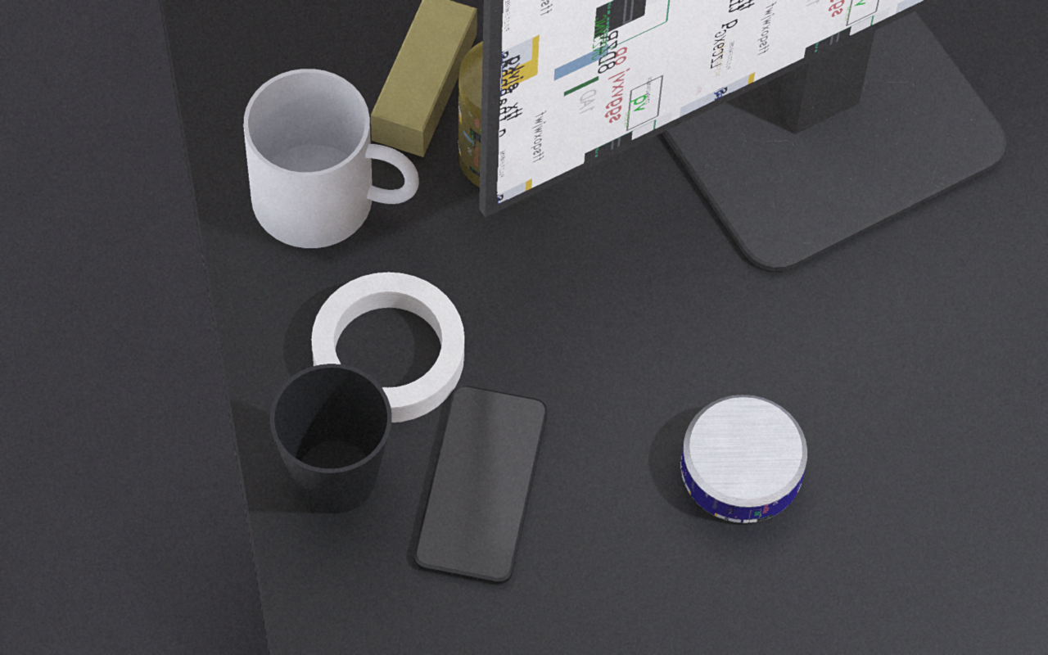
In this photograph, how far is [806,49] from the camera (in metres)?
2.148

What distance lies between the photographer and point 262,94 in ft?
7.153

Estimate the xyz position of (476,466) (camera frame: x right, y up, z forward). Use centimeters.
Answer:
(-3.2, -9.6, 214.8)

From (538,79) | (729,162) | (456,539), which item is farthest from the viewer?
(729,162)

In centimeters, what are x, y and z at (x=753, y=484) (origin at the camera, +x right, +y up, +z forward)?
(15.6, -10.7, 211.7)

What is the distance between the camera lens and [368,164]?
2197 millimetres

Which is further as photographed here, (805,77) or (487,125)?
(805,77)

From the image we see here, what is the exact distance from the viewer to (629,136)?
2115mm

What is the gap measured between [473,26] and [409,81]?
0.248 ft

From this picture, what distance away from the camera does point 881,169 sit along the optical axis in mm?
2264

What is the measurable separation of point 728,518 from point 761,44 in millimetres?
324

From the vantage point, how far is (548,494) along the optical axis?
7.048 feet

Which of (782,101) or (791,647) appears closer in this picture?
(791,647)

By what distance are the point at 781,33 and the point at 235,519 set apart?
3.219 feet

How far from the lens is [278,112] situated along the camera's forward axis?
87.32 inches

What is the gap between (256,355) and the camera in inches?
86.33

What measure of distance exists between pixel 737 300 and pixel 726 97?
0.159m
